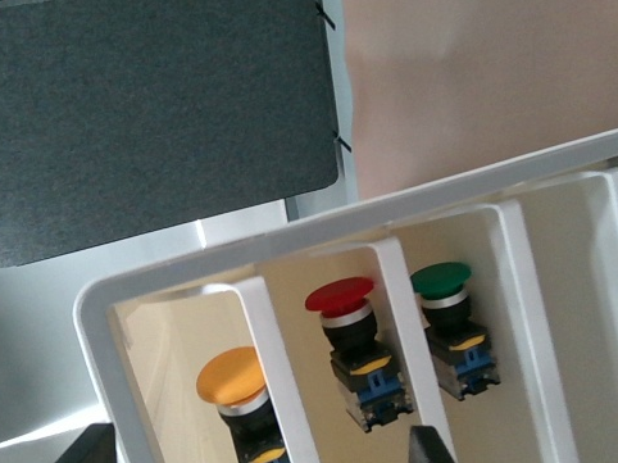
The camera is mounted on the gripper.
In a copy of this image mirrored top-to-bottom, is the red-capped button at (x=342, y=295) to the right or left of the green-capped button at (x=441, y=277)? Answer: left
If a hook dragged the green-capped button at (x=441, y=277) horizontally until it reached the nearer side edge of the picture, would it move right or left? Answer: right
